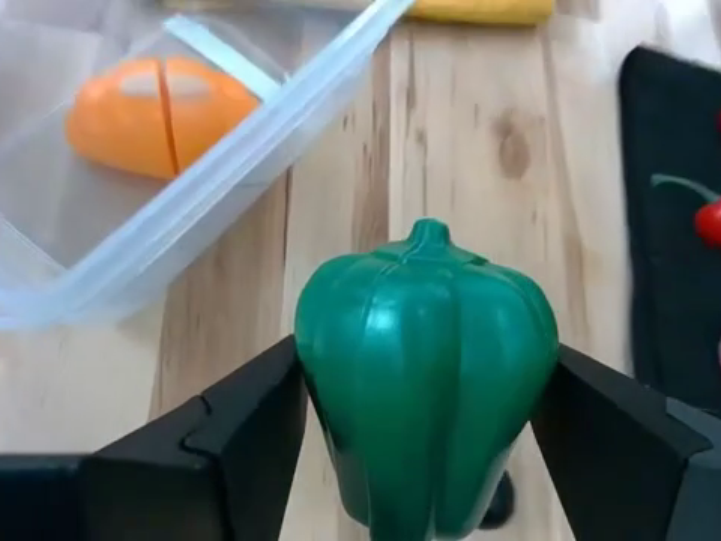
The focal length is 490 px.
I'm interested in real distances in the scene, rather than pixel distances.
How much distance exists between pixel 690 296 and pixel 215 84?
239 mm

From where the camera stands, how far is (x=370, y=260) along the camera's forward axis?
0.086 metres

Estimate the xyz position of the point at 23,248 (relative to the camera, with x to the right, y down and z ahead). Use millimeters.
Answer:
(-126, -8, 186)

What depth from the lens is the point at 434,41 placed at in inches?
10.23

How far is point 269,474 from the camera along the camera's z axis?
0.254 feet

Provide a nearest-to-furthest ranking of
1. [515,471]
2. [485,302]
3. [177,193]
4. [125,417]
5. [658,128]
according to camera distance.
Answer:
1. [485,302]
2. [177,193]
3. [125,417]
4. [515,471]
5. [658,128]

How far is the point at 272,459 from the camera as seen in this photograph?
7.9 cm

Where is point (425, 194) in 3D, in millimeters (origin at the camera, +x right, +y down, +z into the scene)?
(31, -36, 230)

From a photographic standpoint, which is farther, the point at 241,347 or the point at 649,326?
the point at 649,326

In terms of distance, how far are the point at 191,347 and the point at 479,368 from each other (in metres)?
0.143

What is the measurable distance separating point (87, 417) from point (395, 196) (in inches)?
5.96

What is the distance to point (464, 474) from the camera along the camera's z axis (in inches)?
3.22

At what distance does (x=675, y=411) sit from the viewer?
68 millimetres

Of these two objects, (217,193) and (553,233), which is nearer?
(217,193)

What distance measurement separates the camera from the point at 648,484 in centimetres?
6.3

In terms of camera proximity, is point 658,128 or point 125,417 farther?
point 658,128

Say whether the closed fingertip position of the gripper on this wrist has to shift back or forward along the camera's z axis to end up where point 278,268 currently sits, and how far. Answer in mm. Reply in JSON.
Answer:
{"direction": "forward", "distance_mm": 96}

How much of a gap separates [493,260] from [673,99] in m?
0.154

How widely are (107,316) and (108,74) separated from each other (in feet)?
0.297

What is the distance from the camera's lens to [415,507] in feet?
0.273

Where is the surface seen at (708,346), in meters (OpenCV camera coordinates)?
(0.168, 0.037, 0.226)

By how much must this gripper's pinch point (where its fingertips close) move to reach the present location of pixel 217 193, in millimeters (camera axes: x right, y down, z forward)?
(-53, -41, 24)

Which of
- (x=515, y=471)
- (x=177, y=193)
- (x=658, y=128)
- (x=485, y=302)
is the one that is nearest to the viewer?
(x=485, y=302)

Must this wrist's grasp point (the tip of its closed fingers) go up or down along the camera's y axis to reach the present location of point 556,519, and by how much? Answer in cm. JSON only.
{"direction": "down", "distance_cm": 8.3}

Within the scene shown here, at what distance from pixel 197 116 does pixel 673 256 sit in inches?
9.16

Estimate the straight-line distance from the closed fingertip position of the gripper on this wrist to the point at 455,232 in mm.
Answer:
128

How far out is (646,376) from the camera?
219mm
